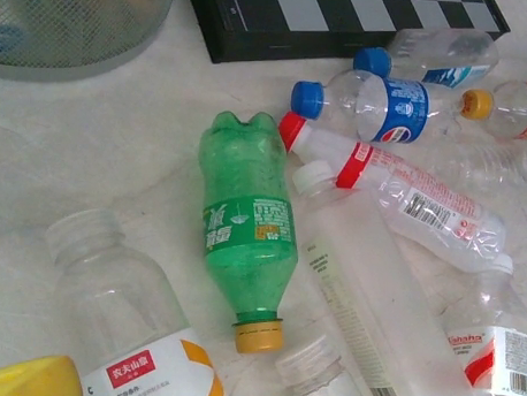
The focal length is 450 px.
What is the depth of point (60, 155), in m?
0.30
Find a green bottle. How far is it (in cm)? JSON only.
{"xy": [249, 225], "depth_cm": 27.9}
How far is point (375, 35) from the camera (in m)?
0.43
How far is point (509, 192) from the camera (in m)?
0.48
